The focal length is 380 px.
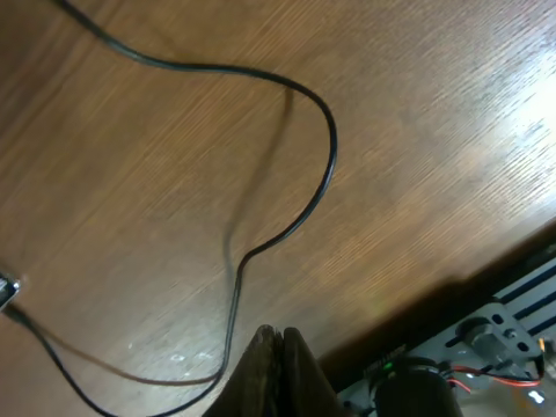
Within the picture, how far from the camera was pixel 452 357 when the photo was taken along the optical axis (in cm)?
28.6

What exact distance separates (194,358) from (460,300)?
241 millimetres

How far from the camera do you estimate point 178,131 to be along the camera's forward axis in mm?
268

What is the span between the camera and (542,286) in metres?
0.270

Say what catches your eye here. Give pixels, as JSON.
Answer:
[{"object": "cable", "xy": [329, 174]}]

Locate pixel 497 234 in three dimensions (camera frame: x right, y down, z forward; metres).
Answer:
(0.164, 0.020, 0.278)

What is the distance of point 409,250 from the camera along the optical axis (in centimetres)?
29.0

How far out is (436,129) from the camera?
25.2cm

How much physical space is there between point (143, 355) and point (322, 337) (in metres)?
0.171

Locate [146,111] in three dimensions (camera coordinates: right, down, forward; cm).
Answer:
(-9.2, -6.8, 26.4)

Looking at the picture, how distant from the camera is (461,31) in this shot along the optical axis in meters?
0.228

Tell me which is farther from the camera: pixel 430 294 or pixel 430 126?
pixel 430 294

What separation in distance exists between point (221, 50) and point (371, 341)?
0.262m

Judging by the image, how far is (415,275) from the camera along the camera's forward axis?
0.298m

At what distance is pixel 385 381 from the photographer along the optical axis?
30.2cm

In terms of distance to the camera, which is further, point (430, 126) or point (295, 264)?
point (295, 264)

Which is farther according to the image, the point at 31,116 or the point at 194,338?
the point at 194,338

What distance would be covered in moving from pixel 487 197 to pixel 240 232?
0.184 meters
